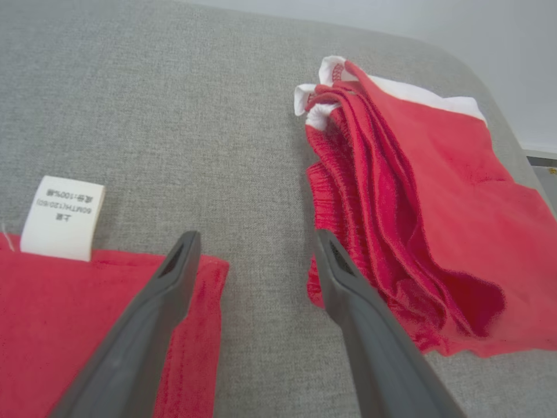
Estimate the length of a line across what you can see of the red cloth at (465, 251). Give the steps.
True size ≈ 17.4 cm
Opposite edges: (323, 85), (549, 349)
Apparent size = √((549 - 323)² + (349 - 85)²) = 348 px
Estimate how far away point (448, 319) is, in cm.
9.4
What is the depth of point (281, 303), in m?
0.137
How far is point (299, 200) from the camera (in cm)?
16.1
